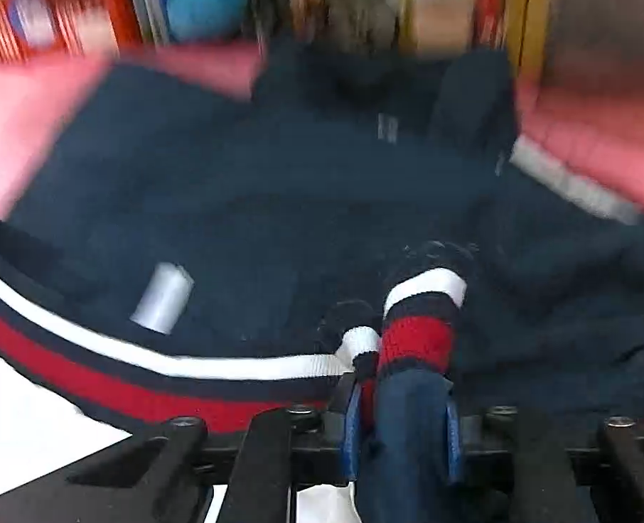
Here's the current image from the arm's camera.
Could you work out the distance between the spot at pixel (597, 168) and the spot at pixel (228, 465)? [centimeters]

27.0cm.

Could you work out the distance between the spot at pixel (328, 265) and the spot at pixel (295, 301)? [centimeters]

2.2cm.

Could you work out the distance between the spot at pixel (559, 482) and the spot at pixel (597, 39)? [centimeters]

32.6cm.

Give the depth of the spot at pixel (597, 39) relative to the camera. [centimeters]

29.5cm.

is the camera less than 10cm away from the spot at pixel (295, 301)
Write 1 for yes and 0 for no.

0

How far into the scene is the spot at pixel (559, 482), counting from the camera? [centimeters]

6.5cm.

